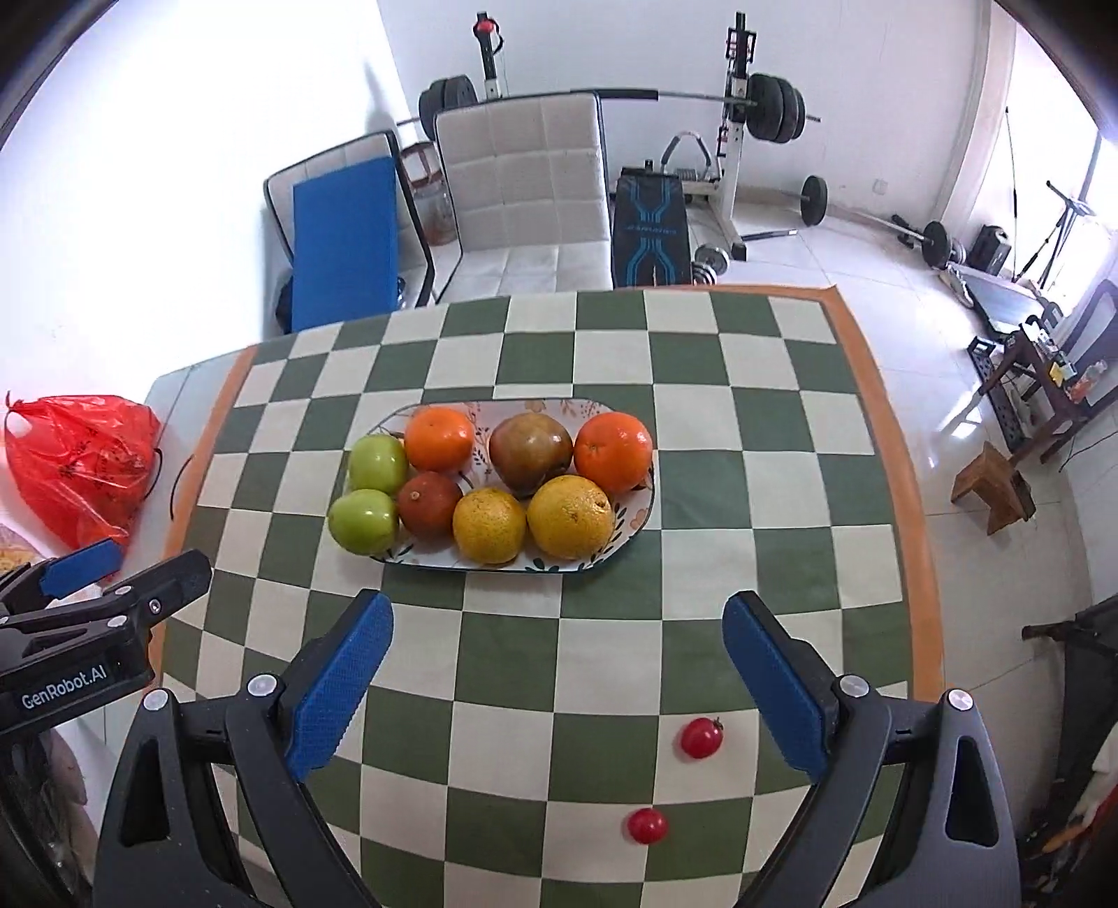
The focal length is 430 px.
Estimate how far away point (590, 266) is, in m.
0.96
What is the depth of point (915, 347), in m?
1.29
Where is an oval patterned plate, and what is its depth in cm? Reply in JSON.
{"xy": [632, 521], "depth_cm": 33.0}
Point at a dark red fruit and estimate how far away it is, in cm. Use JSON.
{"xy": [428, 503], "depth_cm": 31.4}
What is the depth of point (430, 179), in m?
1.54
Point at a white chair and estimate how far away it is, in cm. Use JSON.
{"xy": [525, 188], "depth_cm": 89.2}
